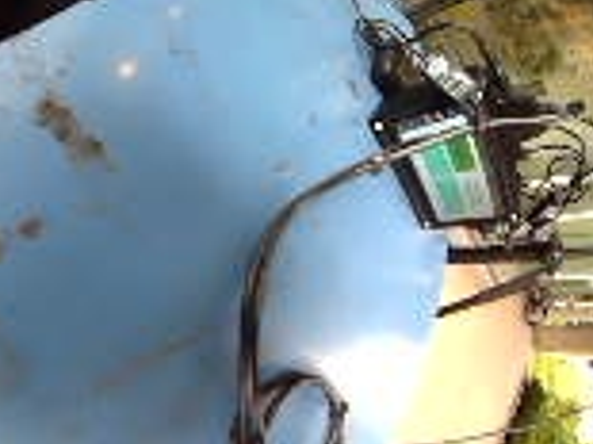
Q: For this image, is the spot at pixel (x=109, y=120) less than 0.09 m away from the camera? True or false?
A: False
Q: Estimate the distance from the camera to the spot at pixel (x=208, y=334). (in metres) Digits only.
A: 0.13
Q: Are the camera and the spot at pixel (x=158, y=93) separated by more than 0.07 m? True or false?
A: True
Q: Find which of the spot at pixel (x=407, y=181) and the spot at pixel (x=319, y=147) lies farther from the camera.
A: spot at pixel (x=407, y=181)
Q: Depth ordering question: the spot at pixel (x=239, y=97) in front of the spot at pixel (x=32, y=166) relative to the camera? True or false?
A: False
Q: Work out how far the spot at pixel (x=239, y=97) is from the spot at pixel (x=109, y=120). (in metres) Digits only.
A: 0.08
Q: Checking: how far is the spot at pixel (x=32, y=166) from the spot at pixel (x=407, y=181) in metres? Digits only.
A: 0.28
